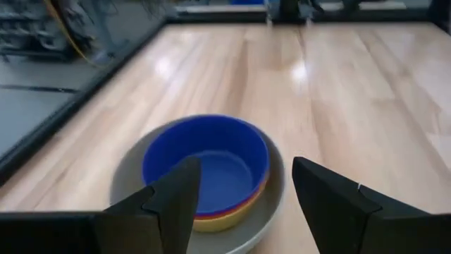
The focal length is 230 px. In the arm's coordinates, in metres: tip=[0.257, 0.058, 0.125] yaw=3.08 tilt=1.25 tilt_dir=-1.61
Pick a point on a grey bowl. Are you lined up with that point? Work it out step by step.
Grey bowl: pixel (271, 211)
Going straight down, the gripper lands at: (250, 240)
Error right in the picture ~ 0.018 m
Error up in the picture ~ 0.022 m
Picture right, in the arm's axes = (cos(yaw), sin(yaw)) = (cos(3.08), sin(3.08)) = (-0.998, 0.062)
Picture up, in the arm's axes = (-sin(yaw), cos(yaw)) = (-0.062, -0.998)
Move = error right * picture right + error up * picture up = 0.018 * (-0.998, 0.062) + 0.022 * (-0.062, -0.998) = (-0.019, -0.021) m
New position = tip + move = (0.257, 0.058) + (-0.019, -0.021) = (0.238, 0.037) m
Length of the move = sqrt((-0.019)**2 + (-0.021)**2) = 0.028 m
Lined up (within 0.02 m)? 0.028 >= 0.02, so no
